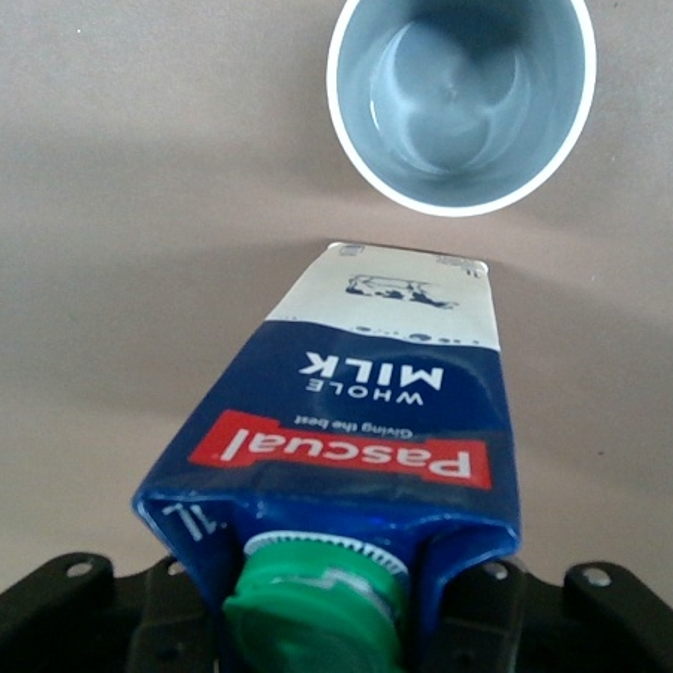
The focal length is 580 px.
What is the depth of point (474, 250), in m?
0.28
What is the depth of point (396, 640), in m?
0.10
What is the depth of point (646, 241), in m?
0.27
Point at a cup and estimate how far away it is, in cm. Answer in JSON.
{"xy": [463, 63], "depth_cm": 24.7}
